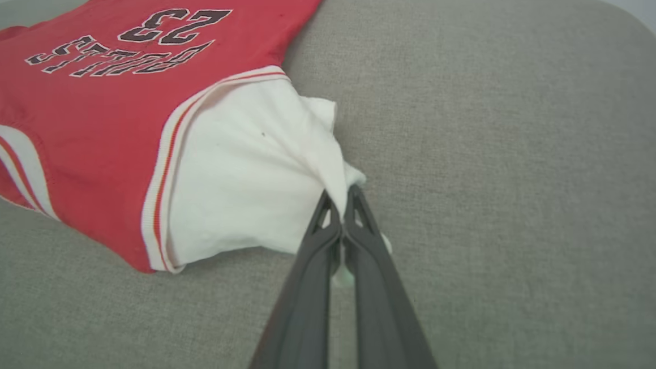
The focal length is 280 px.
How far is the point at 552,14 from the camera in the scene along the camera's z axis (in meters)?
0.273

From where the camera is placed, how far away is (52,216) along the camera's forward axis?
168 mm

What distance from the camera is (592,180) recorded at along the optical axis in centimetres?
16.3

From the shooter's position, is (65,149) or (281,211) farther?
(65,149)

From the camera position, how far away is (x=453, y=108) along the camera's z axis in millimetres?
199

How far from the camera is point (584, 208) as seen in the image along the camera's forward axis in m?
0.156

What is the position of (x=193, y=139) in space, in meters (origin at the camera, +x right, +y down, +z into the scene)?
(-0.070, -0.024, 0.146)

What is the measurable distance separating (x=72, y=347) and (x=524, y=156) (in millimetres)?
296

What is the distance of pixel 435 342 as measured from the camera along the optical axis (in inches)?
5.27

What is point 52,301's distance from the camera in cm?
16.5

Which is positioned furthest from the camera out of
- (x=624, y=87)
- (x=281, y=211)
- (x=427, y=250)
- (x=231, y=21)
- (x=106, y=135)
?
(x=231, y=21)

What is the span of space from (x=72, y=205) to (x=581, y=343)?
28.4 centimetres

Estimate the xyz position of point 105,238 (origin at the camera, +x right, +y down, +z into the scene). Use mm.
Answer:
(-125, 30, 157)

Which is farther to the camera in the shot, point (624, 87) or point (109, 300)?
point (624, 87)

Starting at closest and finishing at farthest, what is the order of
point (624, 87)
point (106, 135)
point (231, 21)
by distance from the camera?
point (106, 135), point (624, 87), point (231, 21)

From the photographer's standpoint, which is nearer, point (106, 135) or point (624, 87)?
point (106, 135)

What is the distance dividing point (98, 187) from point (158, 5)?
29.0cm

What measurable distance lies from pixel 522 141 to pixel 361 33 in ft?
0.571

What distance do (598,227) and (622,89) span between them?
0.144 metres

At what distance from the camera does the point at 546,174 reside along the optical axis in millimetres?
168

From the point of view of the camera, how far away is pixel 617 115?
0.189 metres

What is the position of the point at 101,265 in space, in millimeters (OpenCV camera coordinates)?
(-138, 49, 170)

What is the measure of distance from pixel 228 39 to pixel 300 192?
8.01 inches
